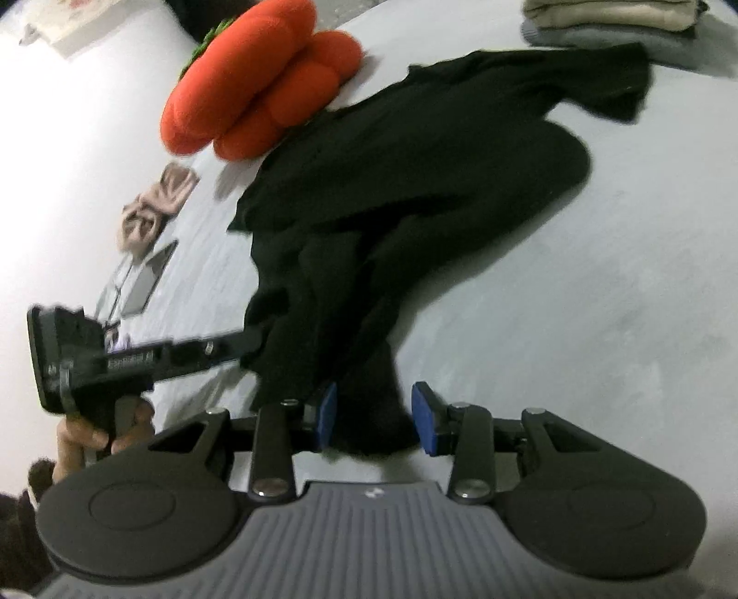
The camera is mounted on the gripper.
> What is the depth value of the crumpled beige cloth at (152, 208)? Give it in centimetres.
Roughly 78cm
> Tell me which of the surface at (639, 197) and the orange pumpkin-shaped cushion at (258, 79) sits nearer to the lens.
The surface at (639, 197)
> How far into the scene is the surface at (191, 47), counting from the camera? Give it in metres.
Roughly 1.75m
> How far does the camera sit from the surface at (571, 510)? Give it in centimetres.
Roughly 5cm
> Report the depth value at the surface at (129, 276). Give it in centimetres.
Roughly 84cm
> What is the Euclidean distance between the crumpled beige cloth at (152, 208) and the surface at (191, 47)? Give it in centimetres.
Roughly 206cm
